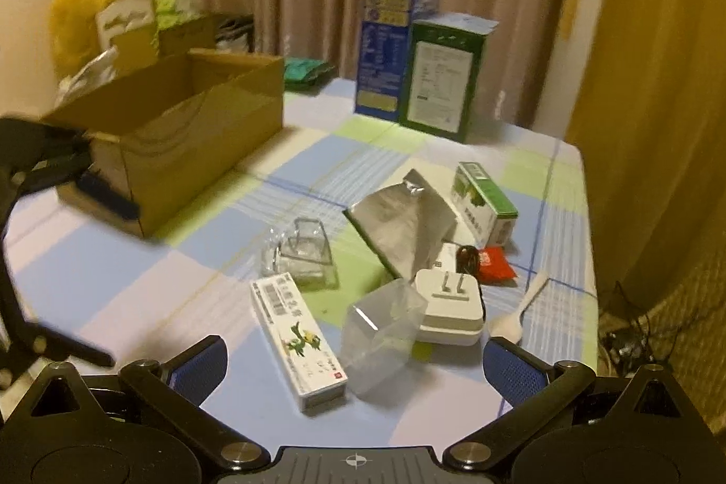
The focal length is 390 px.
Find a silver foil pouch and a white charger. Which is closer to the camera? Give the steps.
Silver foil pouch: at (404, 219), depth ≈ 36.2 cm
White charger: at (448, 308), depth ≈ 30.9 cm
Compare the depths: 30.9 < 36.2
Closer to the camera: white charger
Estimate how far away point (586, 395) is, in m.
0.073
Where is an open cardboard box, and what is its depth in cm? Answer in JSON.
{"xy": [174, 130], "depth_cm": 40.2}
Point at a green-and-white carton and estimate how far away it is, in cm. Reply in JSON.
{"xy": [485, 203], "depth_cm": 43.8}
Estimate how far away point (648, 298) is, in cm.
83.8
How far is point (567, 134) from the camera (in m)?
0.726
